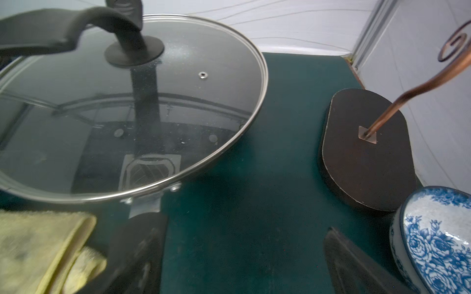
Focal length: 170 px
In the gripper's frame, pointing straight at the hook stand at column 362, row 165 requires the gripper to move down.
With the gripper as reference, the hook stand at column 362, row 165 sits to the right.
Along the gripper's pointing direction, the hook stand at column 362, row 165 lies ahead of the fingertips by 12.5 centimetres.
